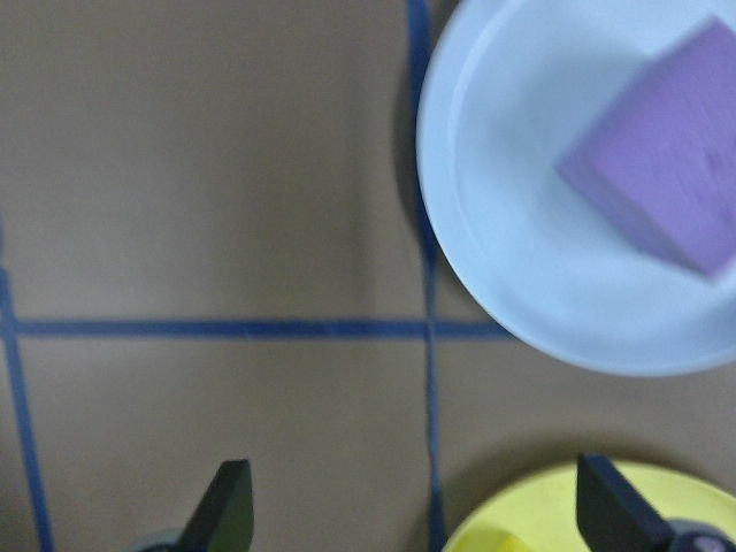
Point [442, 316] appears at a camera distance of 289 mm.
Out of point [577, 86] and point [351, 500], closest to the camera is point [577, 86].
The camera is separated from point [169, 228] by 297 mm.
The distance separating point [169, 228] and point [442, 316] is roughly 159 mm.
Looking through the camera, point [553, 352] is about 281 mm away.
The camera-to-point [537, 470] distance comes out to 302 mm.
